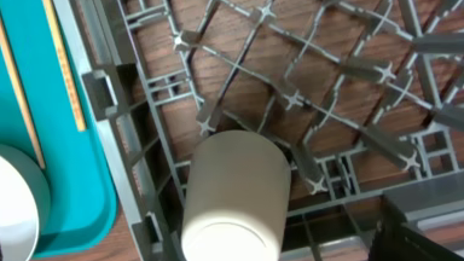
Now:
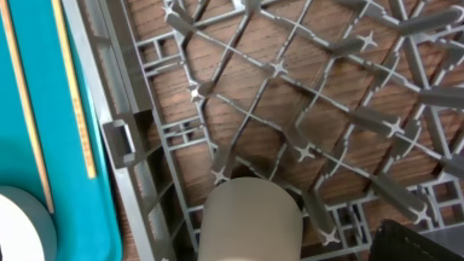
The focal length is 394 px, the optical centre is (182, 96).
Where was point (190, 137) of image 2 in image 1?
[176, 91]
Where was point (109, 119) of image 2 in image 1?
[88, 69]
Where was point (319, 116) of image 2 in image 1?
[309, 68]
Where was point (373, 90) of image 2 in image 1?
[365, 39]
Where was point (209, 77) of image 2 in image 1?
[195, 29]
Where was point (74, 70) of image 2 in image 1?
[54, 24]
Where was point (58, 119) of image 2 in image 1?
[40, 76]
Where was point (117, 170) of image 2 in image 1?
[99, 123]
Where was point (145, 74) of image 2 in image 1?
[128, 26]
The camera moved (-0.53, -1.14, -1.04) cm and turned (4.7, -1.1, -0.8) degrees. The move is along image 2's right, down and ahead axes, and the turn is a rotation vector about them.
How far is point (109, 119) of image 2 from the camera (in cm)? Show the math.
Same point in image 1: (88, 69)
Lens distortion: small
Without the rotation = (88, 69) rotated by (-4.7, 1.1, 0.8) degrees = (96, 100)
Parallax in y = 100 - 119 = -19 px
Pixels from centre = 100 - 96 = 4 px
Depth = (focal length * move down - pixels from centre * move ahead) / parallax = (394 * (-1.14) - 4 * (-1.04)) / (-19) = (-449.16 - (-4.16)) / (-19) = -445 / (-19) = 23.4 cm
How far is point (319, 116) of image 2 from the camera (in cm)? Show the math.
Same point in image 1: (309, 68)
Lens distortion: small
Without the rotation = (309, 68) rotated by (-4.7, 1.1, 0.8) degrees = (317, 102)
Parallax in y = 102 - 116 = -14 px
Pixels from centre = 102 - 96 = 6 px
Depth = (focal length * move down - pixels from centre * move ahead) / parallax = (394 * (-1.14) - 6 * (-1.04)) / (-14) = (-449.16 - (-6.24)) / (-14) = -442.92 / (-14) = 31.6 cm
